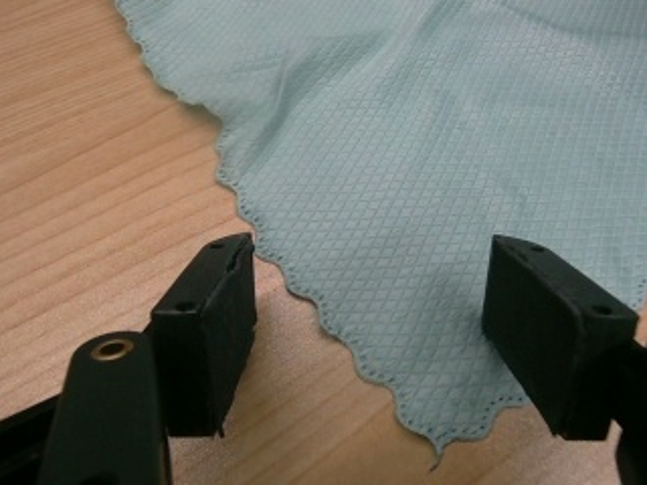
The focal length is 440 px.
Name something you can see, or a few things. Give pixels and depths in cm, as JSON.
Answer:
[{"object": "cloth", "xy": [466, 180], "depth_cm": 13.0}]

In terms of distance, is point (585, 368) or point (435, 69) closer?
point (585, 368)

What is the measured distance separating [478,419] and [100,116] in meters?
0.14

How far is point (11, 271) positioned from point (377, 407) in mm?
100

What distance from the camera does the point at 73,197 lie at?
128mm

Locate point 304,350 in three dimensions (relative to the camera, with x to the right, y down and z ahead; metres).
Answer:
(-0.005, 0.026, 0.104)

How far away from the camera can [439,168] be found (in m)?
0.13

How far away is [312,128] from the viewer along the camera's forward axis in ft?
0.46

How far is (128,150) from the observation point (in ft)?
0.45

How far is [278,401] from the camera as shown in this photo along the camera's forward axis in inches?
3.86

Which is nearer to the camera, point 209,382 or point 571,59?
point 209,382

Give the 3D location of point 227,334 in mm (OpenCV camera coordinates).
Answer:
(-16, 16, 75)

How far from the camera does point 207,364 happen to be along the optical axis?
66mm

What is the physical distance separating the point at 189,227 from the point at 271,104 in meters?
0.05

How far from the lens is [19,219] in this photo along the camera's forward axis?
0.406 ft

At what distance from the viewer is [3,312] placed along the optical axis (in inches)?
4.31

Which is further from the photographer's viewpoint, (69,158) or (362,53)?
(362,53)

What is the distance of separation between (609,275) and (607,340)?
61 millimetres
